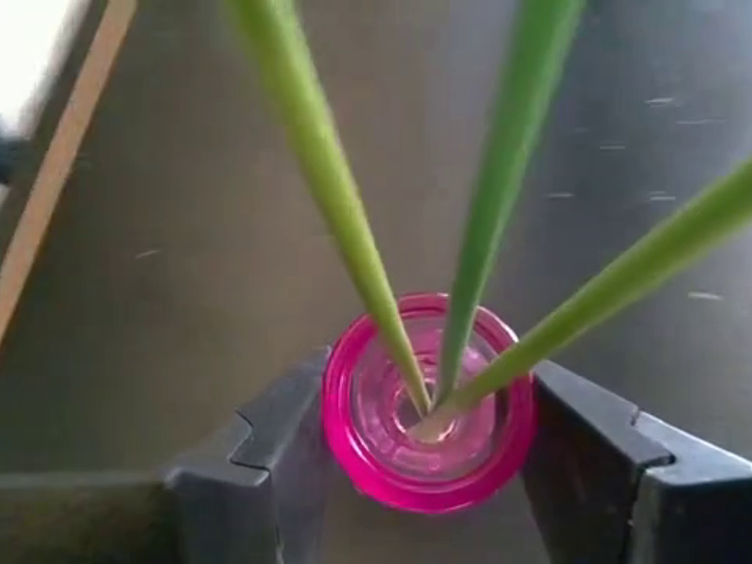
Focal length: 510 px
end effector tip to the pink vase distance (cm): 3.0
